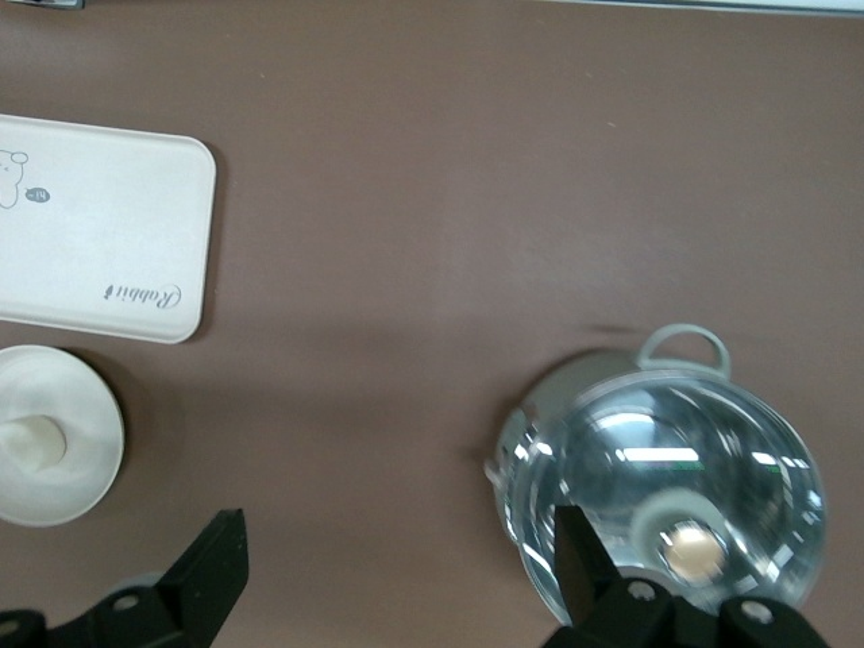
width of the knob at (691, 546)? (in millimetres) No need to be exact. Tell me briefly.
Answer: Roughly 39 millimetres.
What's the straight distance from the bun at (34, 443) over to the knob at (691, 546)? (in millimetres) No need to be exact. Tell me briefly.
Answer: About 638 millimetres.
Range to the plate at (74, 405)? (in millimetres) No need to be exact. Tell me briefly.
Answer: 573 millimetres or so.
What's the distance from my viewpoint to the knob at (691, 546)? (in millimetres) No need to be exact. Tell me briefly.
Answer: Close to 365 millimetres.
